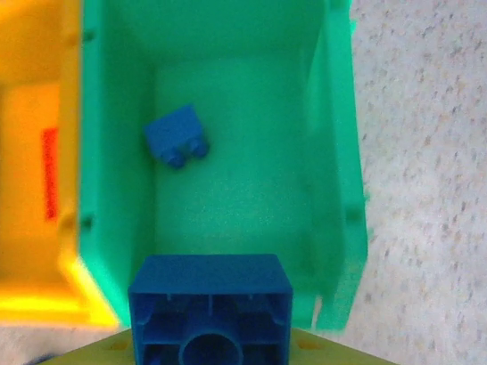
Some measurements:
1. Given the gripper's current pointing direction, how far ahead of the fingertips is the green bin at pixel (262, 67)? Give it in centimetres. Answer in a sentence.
Along the tool axis, the green bin at pixel (262, 67) sits beyond the tool tip by 17.5 cm.
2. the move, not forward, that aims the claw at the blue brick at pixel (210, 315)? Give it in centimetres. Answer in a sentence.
The end effector points straight at the blue brick at pixel (210, 315) after shifting 0.1 cm to the left and 2.4 cm up.
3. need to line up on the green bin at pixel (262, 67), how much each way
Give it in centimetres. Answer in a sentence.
The alignment correction needed for the green bin at pixel (262, 67) in the gripper's frame is 3.3 cm to the right and 6.0 cm up.
